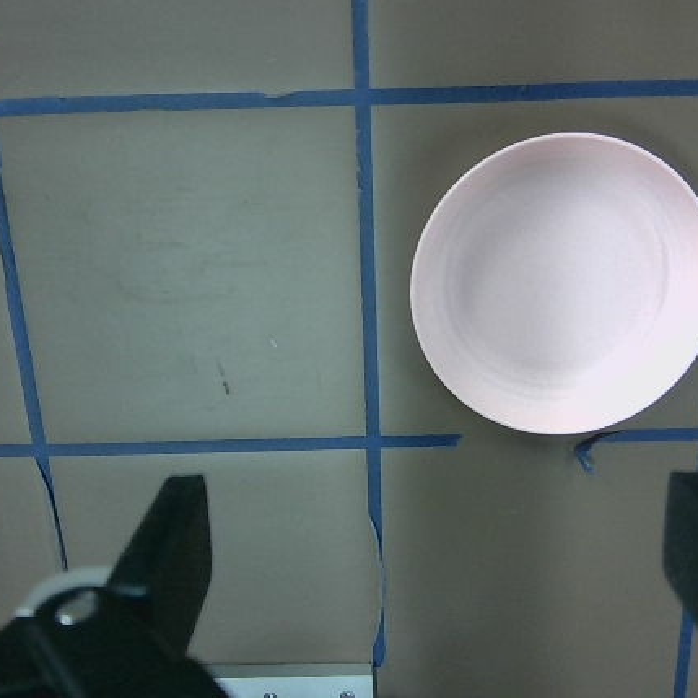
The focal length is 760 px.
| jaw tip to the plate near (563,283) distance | 366 millimeters |
